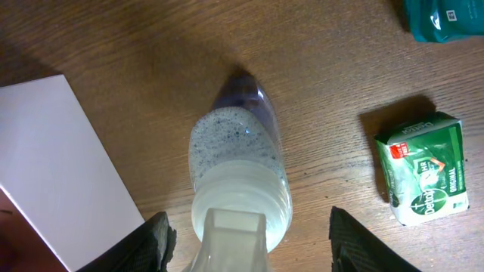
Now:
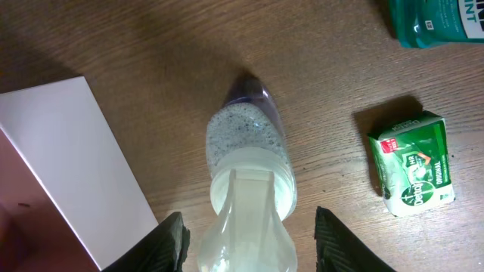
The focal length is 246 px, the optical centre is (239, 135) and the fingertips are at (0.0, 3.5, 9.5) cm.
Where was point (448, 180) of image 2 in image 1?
[463, 188]
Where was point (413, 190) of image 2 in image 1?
[424, 199]
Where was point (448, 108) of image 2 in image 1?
[464, 108]
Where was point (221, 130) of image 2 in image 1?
[207, 138]
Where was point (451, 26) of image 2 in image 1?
[479, 17]
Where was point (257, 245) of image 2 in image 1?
out of view
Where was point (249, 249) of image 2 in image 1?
out of view
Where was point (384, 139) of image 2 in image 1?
[394, 143]
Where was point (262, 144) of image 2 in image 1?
[254, 156]
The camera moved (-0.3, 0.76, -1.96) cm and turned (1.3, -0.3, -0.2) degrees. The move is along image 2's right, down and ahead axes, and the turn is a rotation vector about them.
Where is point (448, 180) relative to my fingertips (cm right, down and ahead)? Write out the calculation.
Same point in image 1: (463, 188)
Lens distortion: small
With the camera's turn undone = (463, 188) rotated by (-1.3, 0.3, 0.2) degrees = (466, 195)
Disparity in x = 466 - 448 = 18 px
Pixels from centre = 466 - 239 = 227 px
Depth = (focal length * move right - pixels from centre * move ahead) / disparity = (246 * (-0.3) - 227 * (-1.96)) / 18 = (-73.8 - (-444.92)) / 18 = 371.12 / 18 = 20.6 cm
Right of the camera: about 17.7 cm
Down from the camera: about 3.9 cm
From the fingertips = (right, down, depth) - fingertips = (17.7, 3.9, 20.6) - (0.0, 3.5, 9.5) = (17.7, 0.4, 11.1) cm
If I closed now, would that point be between the fingertips? no
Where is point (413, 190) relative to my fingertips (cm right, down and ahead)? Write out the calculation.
Same point in image 1: (424, 199)
Lens distortion: small
With the camera's turn undone = (424, 199) rotated by (-1.3, 0.3, 0.2) degrees = (427, 206)
Disparity in y = 206 - 190 = 16 px
Pixels from centre = 206 - 135 = 71 px
Depth = (focal length * move down - pixels from centre * move ahead) / disparity = (246 * 0.76 - 71 * (-1.96)) / 16 = (186.96 - (-139.16)) / 16 = 326.12 / 16 = 20.4 cm
Right of the camera: about 14.6 cm
Down from the camera: about 4.6 cm
From the fingertips = (right, down, depth) - fingertips = (14.6, 4.6, 20.4) - (0.0, 3.5, 9.5) = (14.6, 1.1, 10.9) cm
If I closed now, would that point be between the fingertips? no
